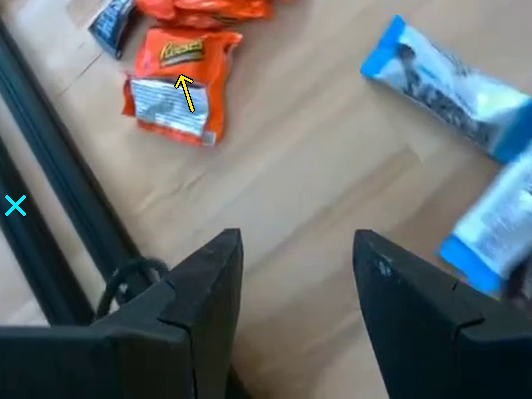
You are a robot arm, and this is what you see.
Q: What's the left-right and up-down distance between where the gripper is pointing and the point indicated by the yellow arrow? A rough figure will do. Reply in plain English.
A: You'd go 6 cm to the left and 3 cm up.
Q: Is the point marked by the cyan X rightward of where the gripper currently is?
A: no
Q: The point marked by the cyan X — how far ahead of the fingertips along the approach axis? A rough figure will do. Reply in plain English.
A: 16 cm from the fingertips.
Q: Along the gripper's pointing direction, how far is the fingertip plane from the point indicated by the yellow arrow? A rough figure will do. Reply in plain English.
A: Estimated 15 cm.
